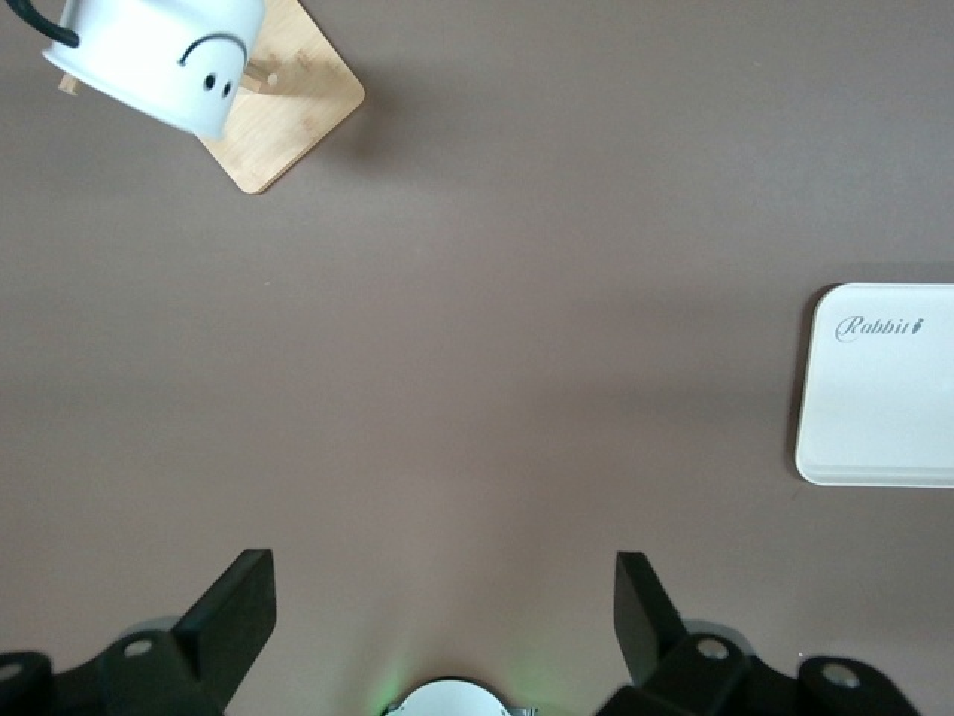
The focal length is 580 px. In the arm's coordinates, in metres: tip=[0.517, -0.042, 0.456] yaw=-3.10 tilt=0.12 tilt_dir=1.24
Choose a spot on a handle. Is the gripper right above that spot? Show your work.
Handle: pixel (64, 33)
Where the gripper would land: (490, 337)
Error right in the picture ≈ -0.202 m
Error up in the picture ≈ 0.203 m
Picture right, in the arm's axes = (cos(yaw), sin(yaw)) = (cos(-3.10), sin(-3.10)) = (-0.999, -0.042)
Picture up, in the arm's axes = (-sin(yaw), cos(yaw)) = (0.042, -0.999)
Move = error right · picture right + error up · picture up = -0.202 · (-0.999, -0.042) + 0.203 · (0.042, -0.999) = (0.210, -0.194) m
New position = tip + move = (0.517, -0.042) + (0.210, -0.194) = (0.727, -0.236) m
Length of the move = √(0.210² + (-0.194)²) = 0.286 m
Lined up (within 0.02 m)? 0.286 ≥ 0.02, so no
